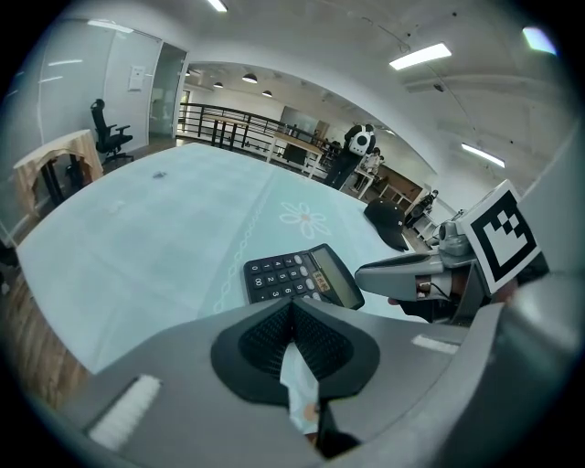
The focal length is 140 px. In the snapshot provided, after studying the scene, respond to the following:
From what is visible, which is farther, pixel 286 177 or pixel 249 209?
pixel 286 177

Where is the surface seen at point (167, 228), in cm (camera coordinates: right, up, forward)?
(-20.5, 0.4, 18.5)

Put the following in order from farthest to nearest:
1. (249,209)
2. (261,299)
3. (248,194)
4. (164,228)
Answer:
(248,194) → (249,209) → (164,228) → (261,299)

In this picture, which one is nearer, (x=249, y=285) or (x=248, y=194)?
(x=249, y=285)

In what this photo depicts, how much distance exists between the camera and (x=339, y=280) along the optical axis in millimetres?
194

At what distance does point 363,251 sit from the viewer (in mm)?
355

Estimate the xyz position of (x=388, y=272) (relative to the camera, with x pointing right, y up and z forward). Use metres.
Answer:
(0.105, -0.046, 0.127)

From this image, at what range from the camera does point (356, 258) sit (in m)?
0.320

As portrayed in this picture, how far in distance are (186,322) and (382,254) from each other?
0.486m

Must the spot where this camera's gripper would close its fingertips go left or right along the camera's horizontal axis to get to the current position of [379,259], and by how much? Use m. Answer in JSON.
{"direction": "right", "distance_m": 0.253}

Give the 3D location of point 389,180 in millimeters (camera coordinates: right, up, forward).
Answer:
(4640, 2356, 5432)

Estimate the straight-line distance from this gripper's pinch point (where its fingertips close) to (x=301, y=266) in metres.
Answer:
0.094

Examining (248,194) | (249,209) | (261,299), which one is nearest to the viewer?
(261,299)

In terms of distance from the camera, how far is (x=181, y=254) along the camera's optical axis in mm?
167

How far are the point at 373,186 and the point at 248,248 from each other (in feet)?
25.478

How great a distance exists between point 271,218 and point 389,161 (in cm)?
745.2

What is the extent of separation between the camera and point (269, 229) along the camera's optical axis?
0.280 metres

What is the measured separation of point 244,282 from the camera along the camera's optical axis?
0.584ft

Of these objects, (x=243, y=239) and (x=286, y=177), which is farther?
(x=286, y=177)

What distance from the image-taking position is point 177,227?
0.643 feet

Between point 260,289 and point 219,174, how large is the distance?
0.379 metres

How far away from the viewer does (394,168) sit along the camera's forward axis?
502.7 centimetres

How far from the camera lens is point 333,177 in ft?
9.323

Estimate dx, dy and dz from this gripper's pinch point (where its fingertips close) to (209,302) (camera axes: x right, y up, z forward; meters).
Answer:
(-0.105, -0.033, 0.031)

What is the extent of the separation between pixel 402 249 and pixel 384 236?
0.330ft

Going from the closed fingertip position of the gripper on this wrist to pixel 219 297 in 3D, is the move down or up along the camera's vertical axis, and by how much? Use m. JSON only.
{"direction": "down", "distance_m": 0.030}

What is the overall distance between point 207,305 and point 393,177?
7.468 m
